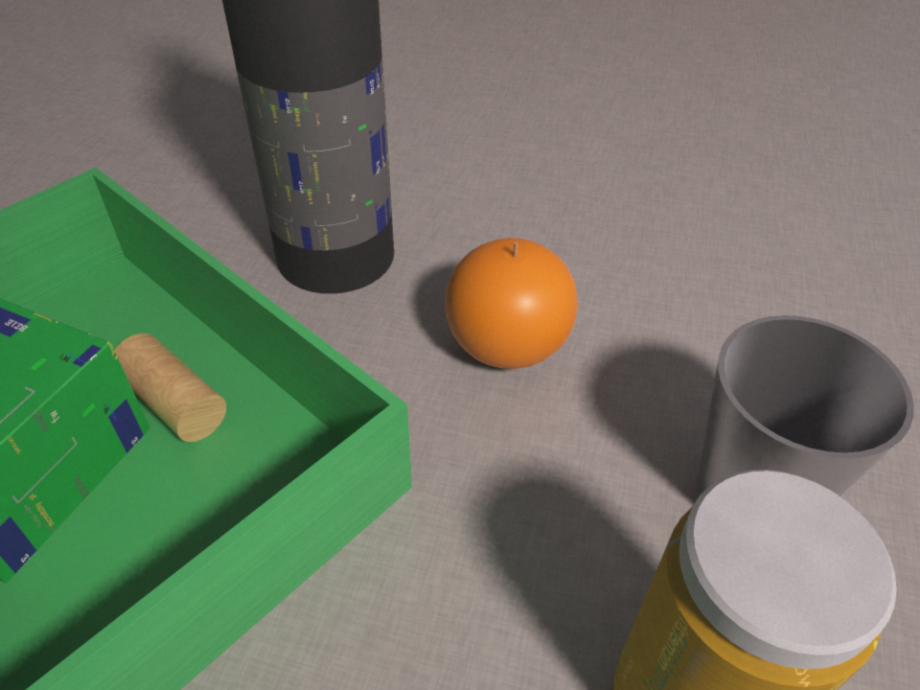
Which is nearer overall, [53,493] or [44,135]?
[53,493]

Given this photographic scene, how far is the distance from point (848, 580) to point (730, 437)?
0.411 feet

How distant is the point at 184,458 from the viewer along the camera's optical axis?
44.8 centimetres

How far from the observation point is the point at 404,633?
382 millimetres

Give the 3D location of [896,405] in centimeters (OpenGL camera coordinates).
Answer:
(20.7, -2.9, -36.6)

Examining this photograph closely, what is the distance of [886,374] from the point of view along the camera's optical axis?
1.231 feet

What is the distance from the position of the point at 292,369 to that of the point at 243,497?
3.06 inches

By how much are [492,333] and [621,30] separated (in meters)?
0.541

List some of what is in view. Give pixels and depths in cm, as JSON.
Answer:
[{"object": "jar", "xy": [762, 592], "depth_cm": 24.6}]

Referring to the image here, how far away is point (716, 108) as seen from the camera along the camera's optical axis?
734mm

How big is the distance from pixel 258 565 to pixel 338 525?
0.168ft

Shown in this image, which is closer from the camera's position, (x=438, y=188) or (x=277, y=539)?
(x=277, y=539)

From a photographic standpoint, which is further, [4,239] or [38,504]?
[4,239]

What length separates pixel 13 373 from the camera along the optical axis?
1.282ft

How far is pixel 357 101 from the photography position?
0.455 meters

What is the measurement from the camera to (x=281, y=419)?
0.468m

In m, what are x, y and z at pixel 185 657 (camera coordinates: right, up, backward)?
(-0.125, -0.142, -0.351)

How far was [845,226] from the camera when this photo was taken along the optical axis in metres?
0.611
